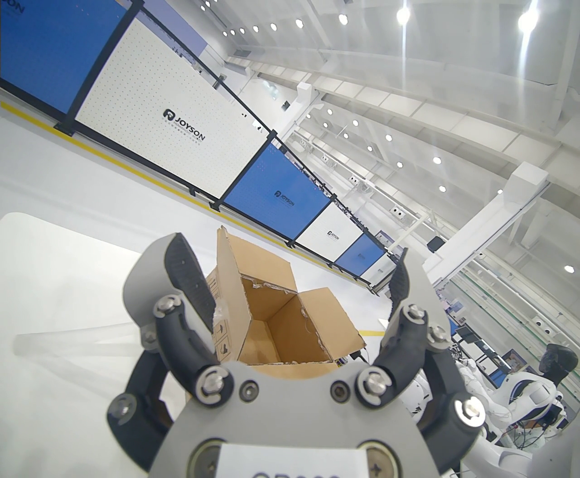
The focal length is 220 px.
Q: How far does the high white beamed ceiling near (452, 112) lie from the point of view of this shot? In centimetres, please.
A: 778.4 centimetres
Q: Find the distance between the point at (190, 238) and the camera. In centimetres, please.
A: 192.7 centimetres
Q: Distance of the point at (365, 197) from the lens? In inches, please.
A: 394.1 inches
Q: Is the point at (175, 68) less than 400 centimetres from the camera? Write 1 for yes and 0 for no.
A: 1
